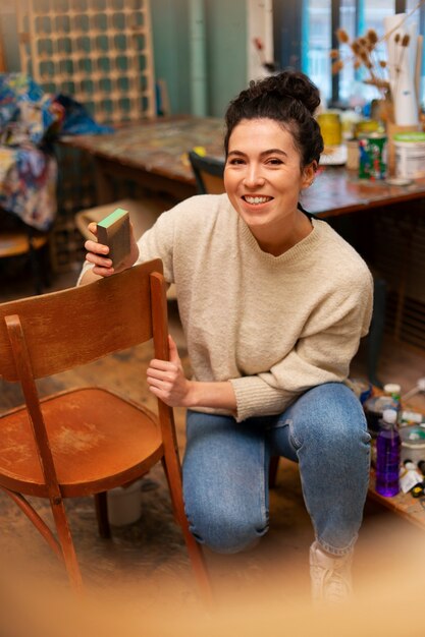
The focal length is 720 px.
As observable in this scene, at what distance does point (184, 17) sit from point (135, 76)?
0.42 meters

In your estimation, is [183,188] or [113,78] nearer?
[183,188]

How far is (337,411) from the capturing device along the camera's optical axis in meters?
1.25

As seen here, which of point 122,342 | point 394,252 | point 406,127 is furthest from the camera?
point 394,252

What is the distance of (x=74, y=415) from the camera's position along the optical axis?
1.46 meters

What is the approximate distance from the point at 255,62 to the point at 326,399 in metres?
2.49

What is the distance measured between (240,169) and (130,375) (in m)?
1.47

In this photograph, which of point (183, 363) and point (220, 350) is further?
point (183, 363)

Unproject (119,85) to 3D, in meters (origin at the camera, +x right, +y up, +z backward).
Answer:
(-0.47, 1.19, -3.69)

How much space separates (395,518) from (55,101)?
2538 millimetres

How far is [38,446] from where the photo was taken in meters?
1.15

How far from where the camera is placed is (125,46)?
357 centimetres

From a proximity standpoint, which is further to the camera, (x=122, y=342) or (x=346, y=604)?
(x=122, y=342)

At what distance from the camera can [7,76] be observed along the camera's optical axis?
3199 millimetres

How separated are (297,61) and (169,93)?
91cm

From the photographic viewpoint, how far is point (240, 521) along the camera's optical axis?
1271mm

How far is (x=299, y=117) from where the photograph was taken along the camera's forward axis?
3.94 ft

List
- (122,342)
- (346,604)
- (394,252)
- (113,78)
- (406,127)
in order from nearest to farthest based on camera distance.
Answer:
(346,604) → (122,342) → (406,127) → (394,252) → (113,78)

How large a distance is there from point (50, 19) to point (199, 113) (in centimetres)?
84

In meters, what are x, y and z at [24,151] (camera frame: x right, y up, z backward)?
(-0.79, 0.70, -3.03)

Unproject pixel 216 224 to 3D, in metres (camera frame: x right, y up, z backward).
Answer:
(0.01, 0.18, -1.37)

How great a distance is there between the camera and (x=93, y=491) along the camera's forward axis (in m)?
1.25

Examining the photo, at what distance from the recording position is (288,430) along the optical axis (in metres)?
1.33
